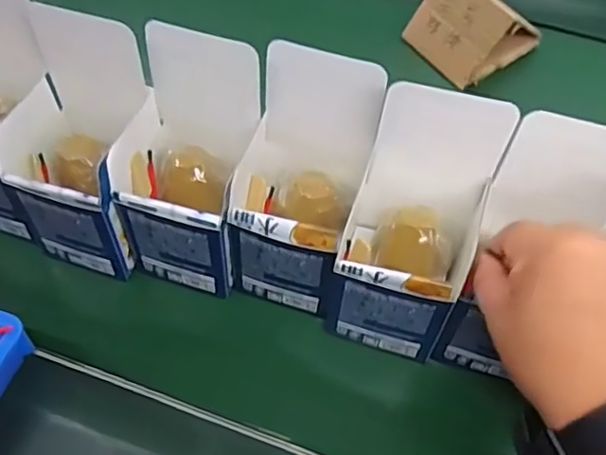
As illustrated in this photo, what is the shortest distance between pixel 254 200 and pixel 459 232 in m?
0.150

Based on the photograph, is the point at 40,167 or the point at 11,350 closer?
the point at 11,350

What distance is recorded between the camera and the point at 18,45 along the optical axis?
0.524 m

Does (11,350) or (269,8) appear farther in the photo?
(269,8)

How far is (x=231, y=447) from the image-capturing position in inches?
21.62

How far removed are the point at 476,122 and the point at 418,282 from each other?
0.343 feet

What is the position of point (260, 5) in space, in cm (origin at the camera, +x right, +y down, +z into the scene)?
(-7.5, -38.7, 108.2)

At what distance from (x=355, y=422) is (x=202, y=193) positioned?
0.280 meters

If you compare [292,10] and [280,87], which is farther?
[292,10]

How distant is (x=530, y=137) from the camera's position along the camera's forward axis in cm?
37.1

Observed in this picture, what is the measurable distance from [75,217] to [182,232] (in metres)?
0.079

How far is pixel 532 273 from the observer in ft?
1.003

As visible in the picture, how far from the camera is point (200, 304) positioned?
56.2 centimetres

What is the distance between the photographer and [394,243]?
1.406ft

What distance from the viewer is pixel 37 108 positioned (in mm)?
441

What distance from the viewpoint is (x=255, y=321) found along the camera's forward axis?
0.562 metres

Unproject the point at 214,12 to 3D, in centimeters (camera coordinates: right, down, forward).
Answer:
(-15.7, -37.6, 108.2)

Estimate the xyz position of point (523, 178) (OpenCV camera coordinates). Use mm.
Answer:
(139, -30, 389)

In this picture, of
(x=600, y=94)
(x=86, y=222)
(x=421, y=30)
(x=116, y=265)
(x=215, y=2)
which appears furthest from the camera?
(x=215, y=2)

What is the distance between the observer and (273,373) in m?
0.569

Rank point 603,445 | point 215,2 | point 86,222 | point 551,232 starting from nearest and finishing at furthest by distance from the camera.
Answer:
1. point 603,445
2. point 551,232
3. point 86,222
4. point 215,2

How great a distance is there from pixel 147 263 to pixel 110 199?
0.076 metres

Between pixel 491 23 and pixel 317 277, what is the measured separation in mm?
337
